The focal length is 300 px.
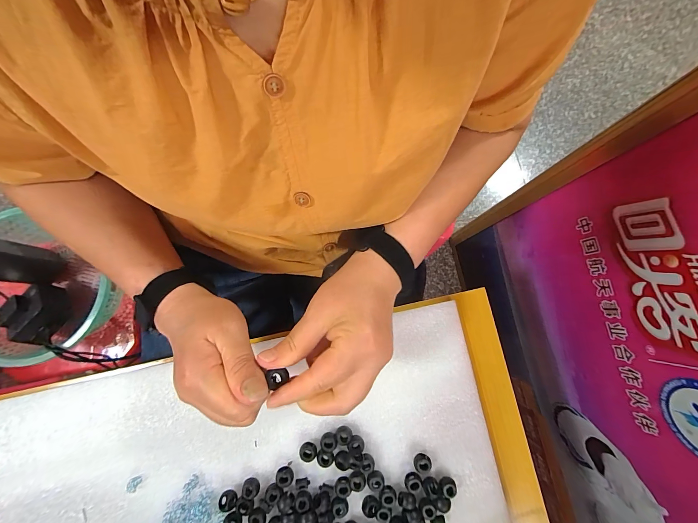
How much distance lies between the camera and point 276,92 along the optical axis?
0.182 meters

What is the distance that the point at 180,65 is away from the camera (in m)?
0.162

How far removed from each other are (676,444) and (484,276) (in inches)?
15.59

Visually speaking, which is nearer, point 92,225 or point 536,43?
point 536,43

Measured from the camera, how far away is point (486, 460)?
0.317 metres

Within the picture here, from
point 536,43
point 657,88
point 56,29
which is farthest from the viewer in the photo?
point 657,88

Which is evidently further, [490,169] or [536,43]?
[490,169]

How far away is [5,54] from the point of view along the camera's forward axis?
15.3 cm

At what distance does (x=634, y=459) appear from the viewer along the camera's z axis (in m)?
0.391

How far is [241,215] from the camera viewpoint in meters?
0.238

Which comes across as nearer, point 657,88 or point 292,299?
point 292,299

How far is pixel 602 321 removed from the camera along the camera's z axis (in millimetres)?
399

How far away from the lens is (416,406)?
32.1 centimetres

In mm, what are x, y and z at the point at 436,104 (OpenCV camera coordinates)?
(56, -100, 190)

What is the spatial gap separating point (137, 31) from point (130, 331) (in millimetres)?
543

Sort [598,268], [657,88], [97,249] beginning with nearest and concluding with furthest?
[97,249] < [598,268] < [657,88]

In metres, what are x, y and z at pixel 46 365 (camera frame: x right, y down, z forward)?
(-0.525, 0.180, 0.517)

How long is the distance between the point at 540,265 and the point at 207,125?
1.702 feet

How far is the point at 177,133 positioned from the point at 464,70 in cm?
17.9

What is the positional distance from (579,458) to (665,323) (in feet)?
1.009

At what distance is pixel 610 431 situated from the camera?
420mm

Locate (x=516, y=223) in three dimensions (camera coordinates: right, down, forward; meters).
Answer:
(0.300, -0.068, 0.534)

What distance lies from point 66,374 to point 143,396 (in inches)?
13.23
